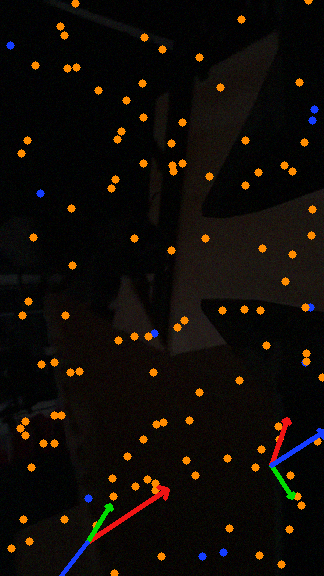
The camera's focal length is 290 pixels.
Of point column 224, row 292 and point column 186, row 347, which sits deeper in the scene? Point column 186, row 347
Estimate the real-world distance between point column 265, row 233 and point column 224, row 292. About 15.5 cm
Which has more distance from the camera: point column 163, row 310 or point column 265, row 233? Point column 163, row 310
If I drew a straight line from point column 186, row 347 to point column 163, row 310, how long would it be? About 12.8 cm
